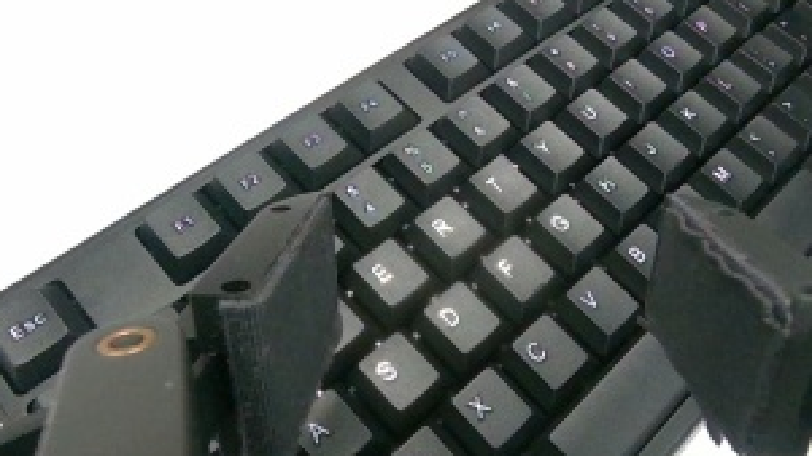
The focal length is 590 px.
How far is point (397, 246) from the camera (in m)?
0.139
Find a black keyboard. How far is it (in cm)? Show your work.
Pixel: (756, 87)
Endpoints: (417, 41), (670, 455)
Apparent size = sqrt((670 - 417)**2 + (455 - 41)**2) = 485 px
Actual size ~ 13.1 cm
Depth = focal length * actual size / apparent size = 590 * 13.1 / 485 = 15.9 cm
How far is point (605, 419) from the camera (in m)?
0.128
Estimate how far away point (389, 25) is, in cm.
20.0
